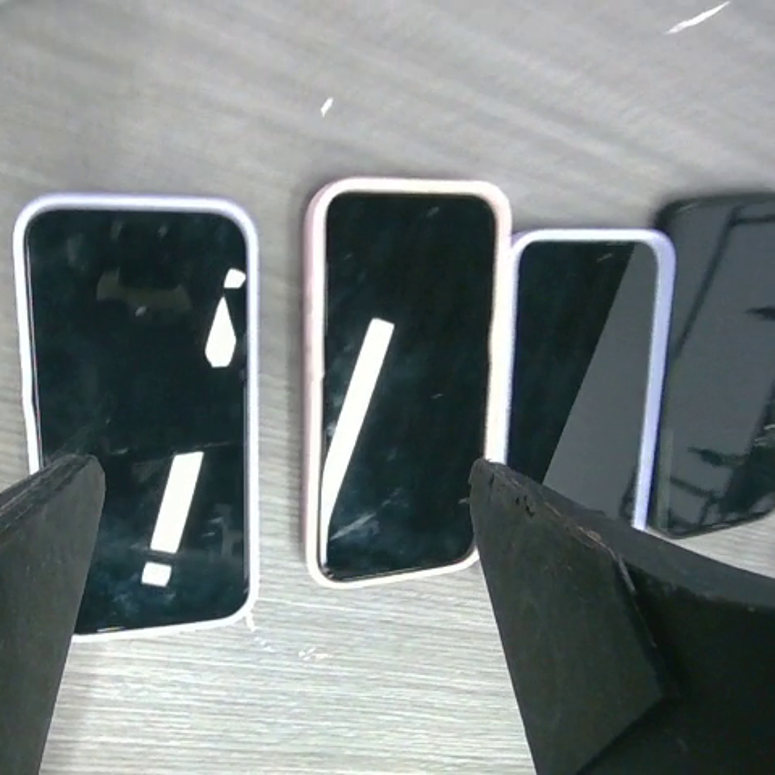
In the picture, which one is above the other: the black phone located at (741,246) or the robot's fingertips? the black phone located at (741,246)
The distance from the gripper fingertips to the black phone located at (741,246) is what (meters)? 0.234
